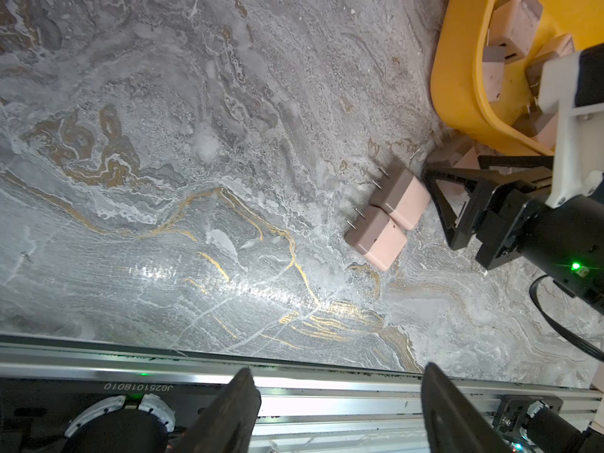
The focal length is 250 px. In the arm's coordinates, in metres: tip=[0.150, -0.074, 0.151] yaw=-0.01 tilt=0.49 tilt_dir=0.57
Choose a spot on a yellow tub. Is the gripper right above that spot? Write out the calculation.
Yellow tub: at (597, 21)
Going straight down, the gripper lands at: (272, 262)
Error right in the image ~ 0.340 m
Error up in the image ~ 0.215 m
Image right, in the arm's axes = (cos(yaw), sin(yaw)) = (cos(-0.01), sin(-0.01)) = (1.000, -0.010)
Image up, in the arm's axes = (-sin(yaw), cos(yaw)) = (0.010, 1.000)
Move = error right * image right + error up * image up = 0.340 * (1.000, -0.010) + 0.215 * (0.010, 1.000) = (0.342, 0.212) m
Goal = tip + move = (0.150, -0.074) + (0.342, 0.212) = (0.492, 0.138) m
Length of the move = sqrt(0.342**2 + 0.212**2) = 0.402 m
Lined up (within 0.02 m)? 0.402 >= 0.02, so no
